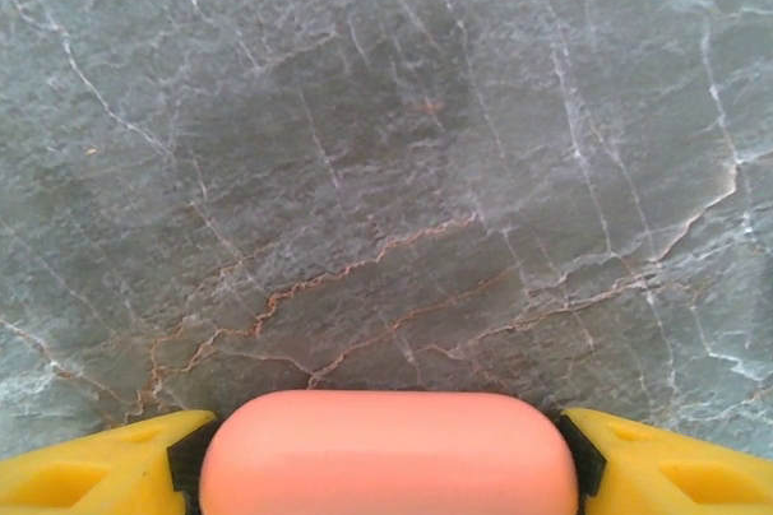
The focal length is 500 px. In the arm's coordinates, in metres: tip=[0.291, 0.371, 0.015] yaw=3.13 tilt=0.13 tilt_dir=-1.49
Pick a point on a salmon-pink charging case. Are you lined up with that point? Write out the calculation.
Salmon-pink charging case: pixel (313, 471)
Where the gripper would land: (383, 430)
Offset right in the picture ≈ -0.010 m
Offset up in the picture ≈ 0.011 m (as if seen from straight overhead; perspective puts the point's pixel below the landing spot)
Picture right, in the arm's axes = (cos(yaw), sin(yaw)) = (cos(3.13), sin(3.13)) = (-1.000, 0.012)
Picture up, in the arm's axes = (-sin(yaw), cos(yaw)) = (-0.012, -1.000)
Move = offset right × picture right + offset up × picture up = -0.010 × (-1.000, 0.012) + 0.011 × (-0.012, -1.000) = (0.010, -0.011) m
New position = tip + move = (0.291, 0.371) + (0.010, -0.011) = (0.301, 0.360) m
Length of the move = √(0.010² + (-0.011)²) = 0.015 m
Lined up (within 0.02 m)? 0.015 < 0.02, so yes
